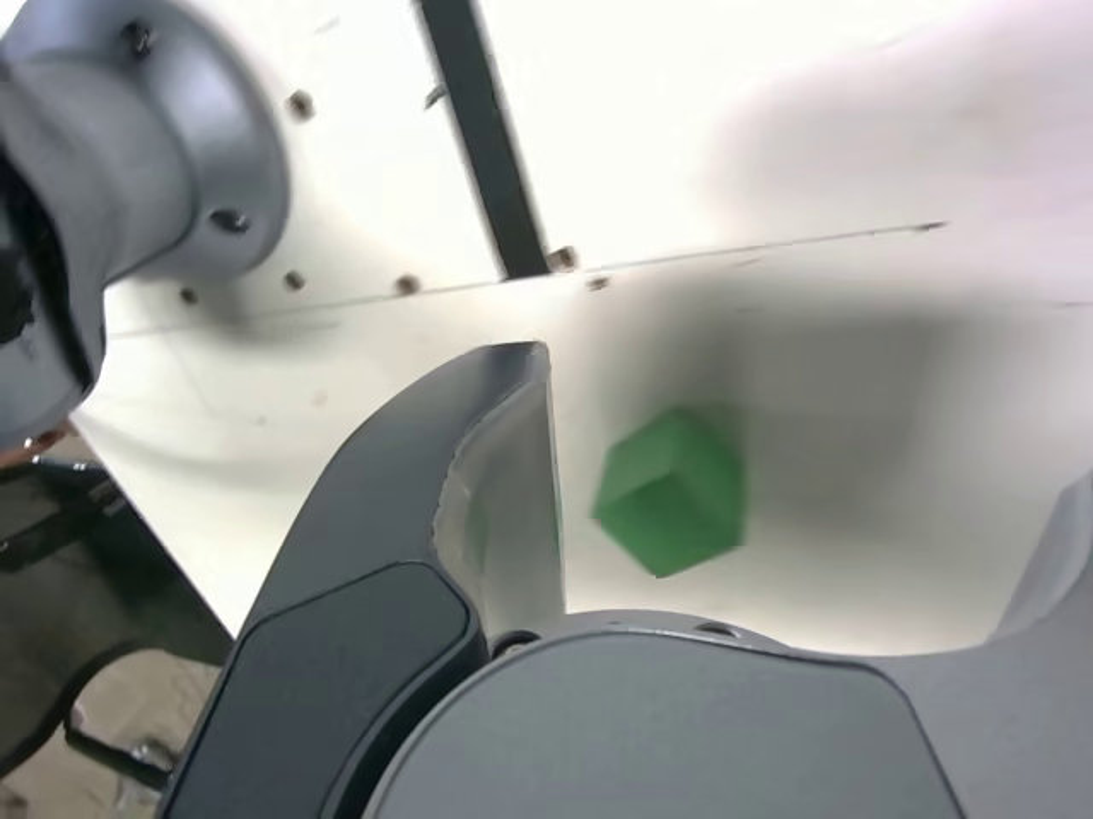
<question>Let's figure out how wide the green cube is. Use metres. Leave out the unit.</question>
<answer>0.059</answer>
